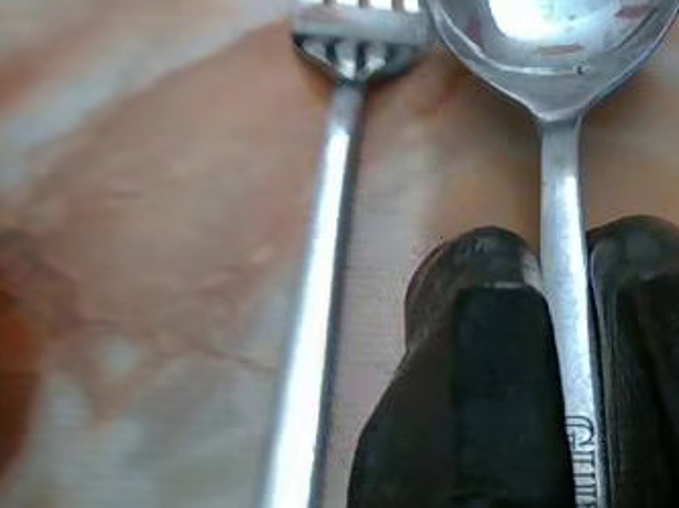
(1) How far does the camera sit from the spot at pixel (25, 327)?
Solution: I'd say 12.1 centimeters.
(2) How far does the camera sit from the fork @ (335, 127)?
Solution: I'd say 13.6 centimeters.
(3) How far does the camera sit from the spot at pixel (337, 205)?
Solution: I'd say 12.8 centimeters.
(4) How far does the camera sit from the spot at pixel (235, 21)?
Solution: I'd say 15.4 centimeters.
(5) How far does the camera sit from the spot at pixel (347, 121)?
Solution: I'd say 13.7 centimeters.
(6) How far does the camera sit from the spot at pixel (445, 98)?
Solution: I'd say 14.0 centimeters.
